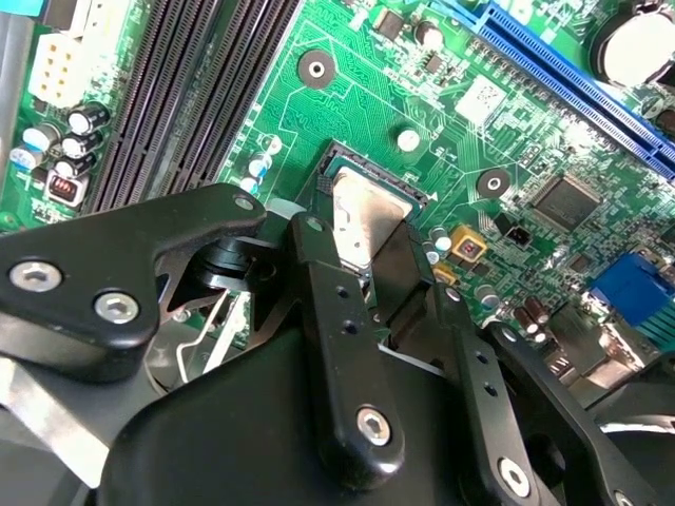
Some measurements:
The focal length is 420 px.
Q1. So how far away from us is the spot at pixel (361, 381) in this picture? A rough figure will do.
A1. Approximately 7 centimetres.

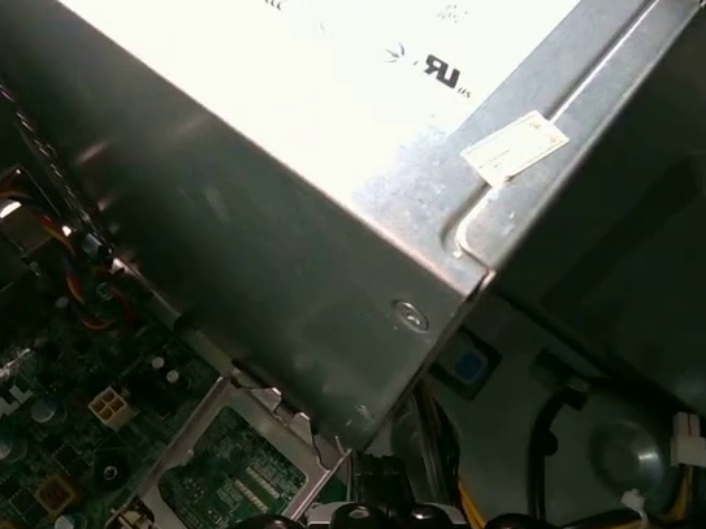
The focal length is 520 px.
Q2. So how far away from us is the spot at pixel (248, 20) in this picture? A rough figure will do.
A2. Approximately 8 centimetres.

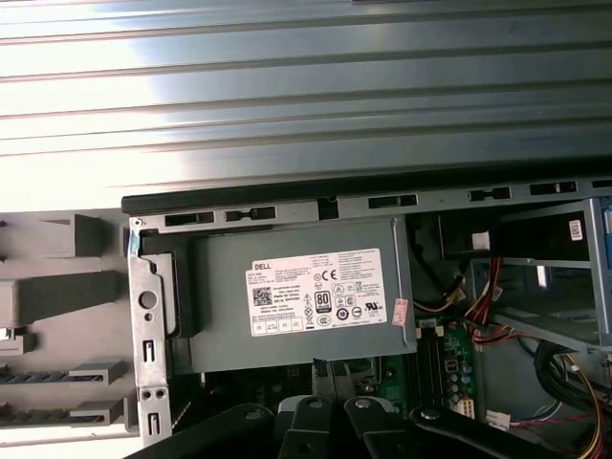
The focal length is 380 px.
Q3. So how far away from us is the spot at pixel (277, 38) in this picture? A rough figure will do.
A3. Approximately 38 centimetres.

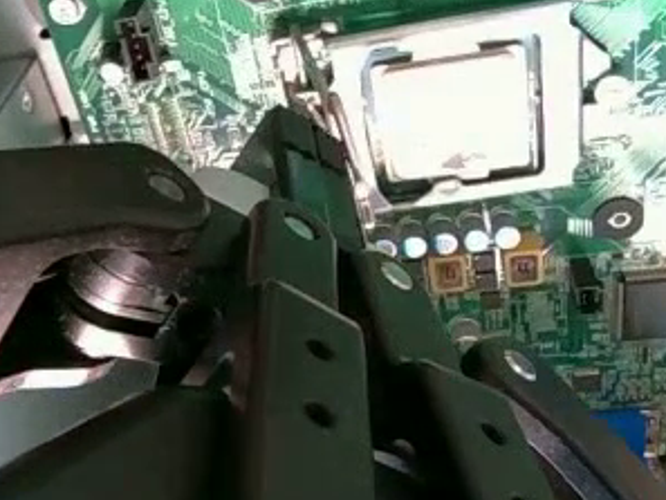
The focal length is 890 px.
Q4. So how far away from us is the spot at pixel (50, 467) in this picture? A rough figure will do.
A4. Approximately 7 centimetres.

